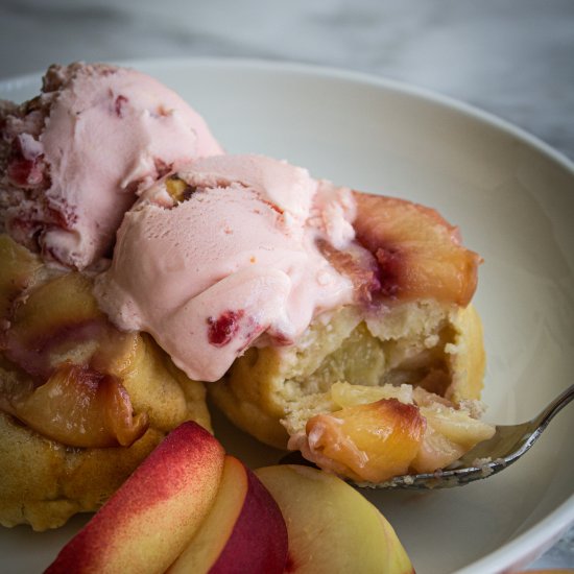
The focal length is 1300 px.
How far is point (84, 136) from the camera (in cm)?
32.7
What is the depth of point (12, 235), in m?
0.326
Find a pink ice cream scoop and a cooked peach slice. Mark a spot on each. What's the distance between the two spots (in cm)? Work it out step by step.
Pink ice cream scoop: pixel (229, 260), depth ~ 30.5 cm
Cooked peach slice: pixel (81, 409), depth ~ 29.9 cm
Offset across the image ~ 4.8 cm
Depth offset = 30.5 - 29.9 = 0.6 cm
Total distance = sqrt(offset across the image**2 + depth offset**2) = sqrt(4.8**2 + 0.6**2) = 4.8 cm
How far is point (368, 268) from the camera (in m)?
0.319
